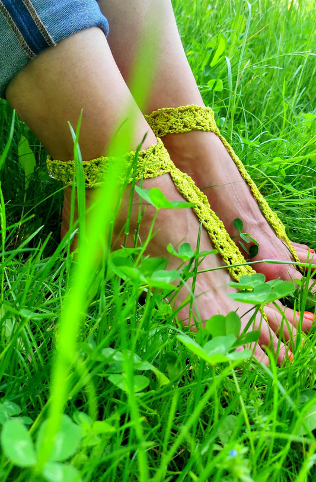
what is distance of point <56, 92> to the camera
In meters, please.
0.440 m.
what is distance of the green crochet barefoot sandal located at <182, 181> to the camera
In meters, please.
0.504 m.
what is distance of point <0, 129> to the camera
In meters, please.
0.599 m.
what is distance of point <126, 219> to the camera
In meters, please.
0.468 m.
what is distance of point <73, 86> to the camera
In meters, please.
0.441 m.
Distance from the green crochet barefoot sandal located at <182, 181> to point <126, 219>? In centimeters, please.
6.3 cm.
